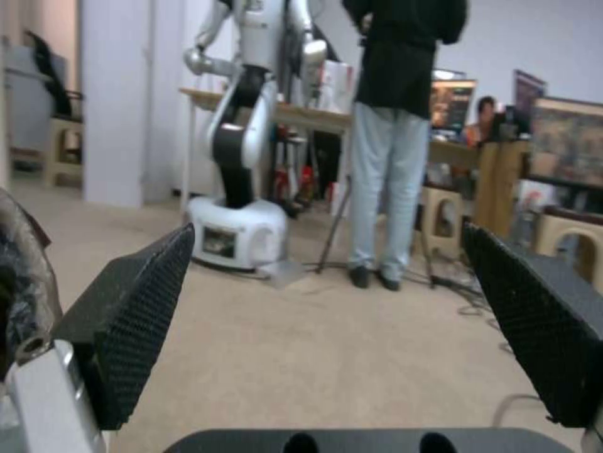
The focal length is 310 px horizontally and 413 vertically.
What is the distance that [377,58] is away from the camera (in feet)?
3.843

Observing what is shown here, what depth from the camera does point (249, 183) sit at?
133.3 centimetres

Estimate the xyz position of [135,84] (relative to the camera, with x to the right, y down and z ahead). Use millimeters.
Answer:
(-935, -593, 1714)

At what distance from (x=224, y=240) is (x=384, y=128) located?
728mm

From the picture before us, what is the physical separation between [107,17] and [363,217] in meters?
1.558

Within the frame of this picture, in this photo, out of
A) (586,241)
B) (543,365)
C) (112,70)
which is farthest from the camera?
(112,70)

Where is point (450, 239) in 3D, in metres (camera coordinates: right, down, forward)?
(0.870, 0.060, 1.811)

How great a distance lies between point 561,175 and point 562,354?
1.580 m

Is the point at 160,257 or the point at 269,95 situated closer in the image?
the point at 160,257

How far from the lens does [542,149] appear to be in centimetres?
127.5

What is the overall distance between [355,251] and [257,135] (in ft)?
1.785

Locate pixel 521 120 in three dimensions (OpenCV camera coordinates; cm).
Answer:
(95.8, -34.6, 134.1)

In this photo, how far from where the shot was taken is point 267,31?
4.422ft

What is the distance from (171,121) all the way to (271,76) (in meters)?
1.028

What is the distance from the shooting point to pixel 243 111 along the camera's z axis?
4.671 ft

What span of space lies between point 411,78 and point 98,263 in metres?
1.304

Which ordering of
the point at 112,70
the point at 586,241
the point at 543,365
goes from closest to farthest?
the point at 543,365 → the point at 586,241 → the point at 112,70

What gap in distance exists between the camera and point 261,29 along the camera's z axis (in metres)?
1.338

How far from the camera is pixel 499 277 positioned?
0.320 feet

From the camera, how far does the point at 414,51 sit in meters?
1.145

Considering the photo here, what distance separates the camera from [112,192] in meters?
1.809

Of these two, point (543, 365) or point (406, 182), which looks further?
point (406, 182)
